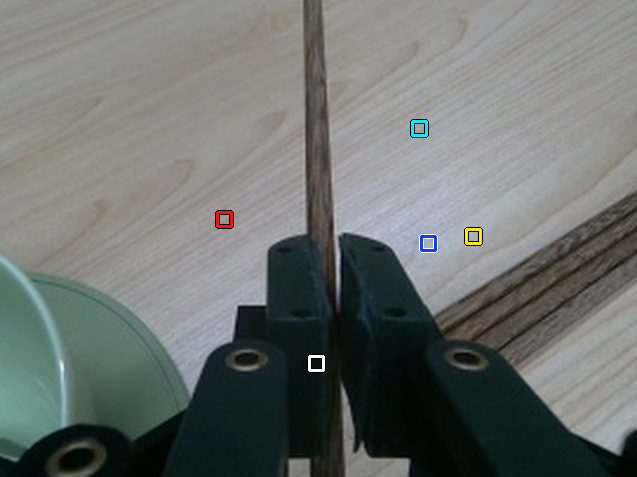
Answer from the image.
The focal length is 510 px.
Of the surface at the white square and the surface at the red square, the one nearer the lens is the surface at the white square.
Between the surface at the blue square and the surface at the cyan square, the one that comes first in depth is the surface at the blue square.
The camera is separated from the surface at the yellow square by 209 mm.
